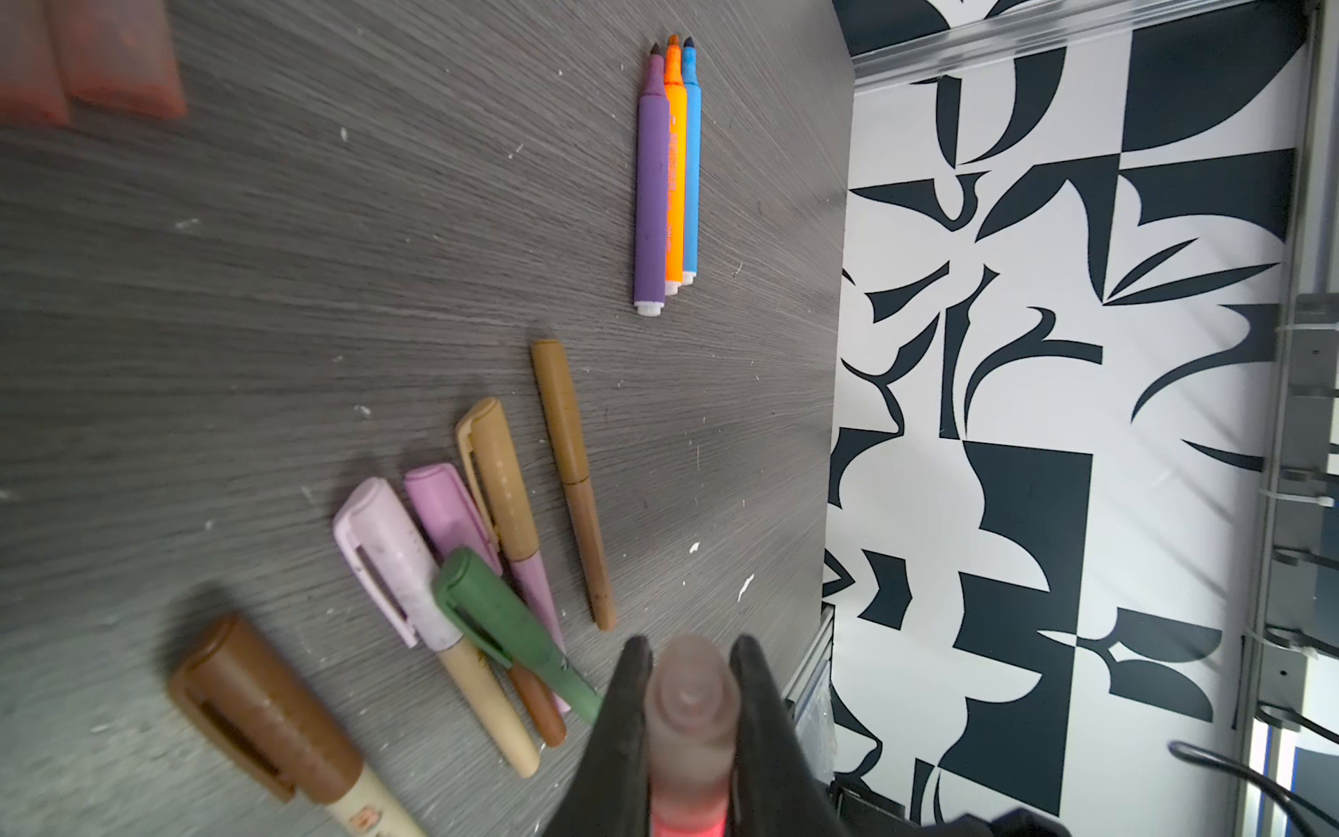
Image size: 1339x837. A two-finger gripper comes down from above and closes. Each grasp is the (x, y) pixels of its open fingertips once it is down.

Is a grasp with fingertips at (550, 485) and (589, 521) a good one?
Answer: No

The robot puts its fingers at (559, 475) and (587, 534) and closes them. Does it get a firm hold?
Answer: No

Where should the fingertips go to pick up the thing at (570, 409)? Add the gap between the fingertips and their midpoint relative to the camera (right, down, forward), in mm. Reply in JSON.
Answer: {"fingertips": [[545, 522], [595, 482]], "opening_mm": 32, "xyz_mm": [-51, 42, 208]}

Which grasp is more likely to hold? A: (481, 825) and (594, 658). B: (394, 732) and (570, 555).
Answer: B

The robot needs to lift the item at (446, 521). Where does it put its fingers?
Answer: [[407, 704], [556, 554]]

